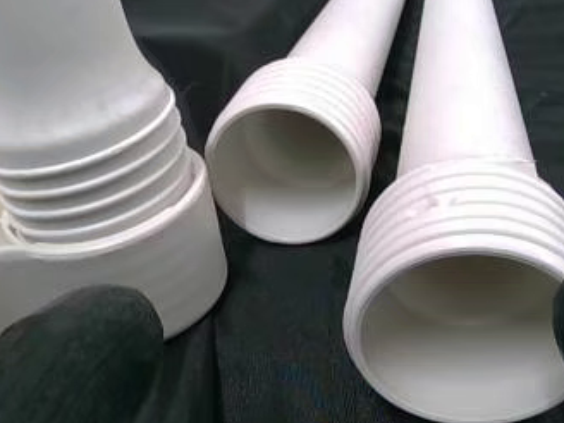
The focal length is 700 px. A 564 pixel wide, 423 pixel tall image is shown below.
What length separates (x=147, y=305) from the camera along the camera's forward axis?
3.96 inches

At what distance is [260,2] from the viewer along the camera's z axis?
0.40 metres

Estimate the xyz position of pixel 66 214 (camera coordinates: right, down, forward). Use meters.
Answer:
(-0.045, 0.001, 0.148)

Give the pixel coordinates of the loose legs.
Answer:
(312,129)

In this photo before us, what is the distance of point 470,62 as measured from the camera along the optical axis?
20.4cm

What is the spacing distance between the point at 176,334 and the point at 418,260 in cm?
7.7

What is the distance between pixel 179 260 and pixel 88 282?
0.02 metres

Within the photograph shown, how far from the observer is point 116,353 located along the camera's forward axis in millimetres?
82

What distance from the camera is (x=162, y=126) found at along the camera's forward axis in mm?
156

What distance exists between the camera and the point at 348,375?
153mm

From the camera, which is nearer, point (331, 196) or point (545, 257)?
point (545, 257)

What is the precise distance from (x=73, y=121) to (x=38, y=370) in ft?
0.27

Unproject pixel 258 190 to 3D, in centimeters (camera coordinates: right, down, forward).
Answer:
(-0.7, -0.6, 20.6)

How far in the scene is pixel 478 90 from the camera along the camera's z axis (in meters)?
0.19

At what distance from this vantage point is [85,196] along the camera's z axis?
14.8 centimetres

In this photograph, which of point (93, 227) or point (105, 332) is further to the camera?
point (93, 227)

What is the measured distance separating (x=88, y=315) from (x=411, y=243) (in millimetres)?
57
